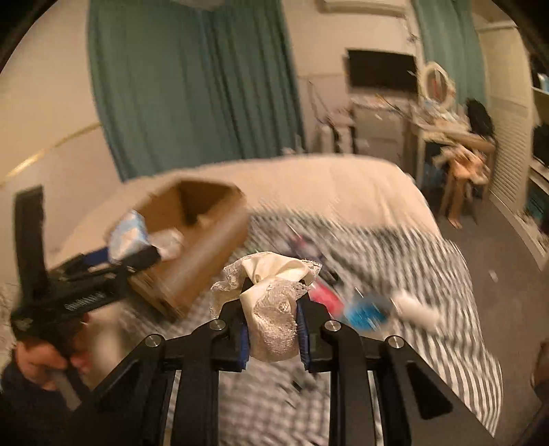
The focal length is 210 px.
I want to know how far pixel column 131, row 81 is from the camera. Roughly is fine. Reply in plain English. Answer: The range from the camera to pixel column 131, row 81 is 94 centimetres.
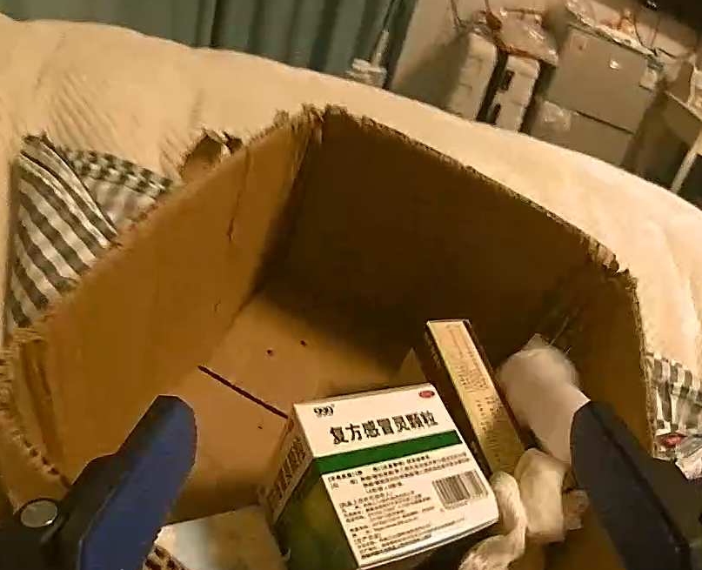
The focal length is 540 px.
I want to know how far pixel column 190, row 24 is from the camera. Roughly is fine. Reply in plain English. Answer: The range from the camera to pixel column 190, row 24 is 201 centimetres.
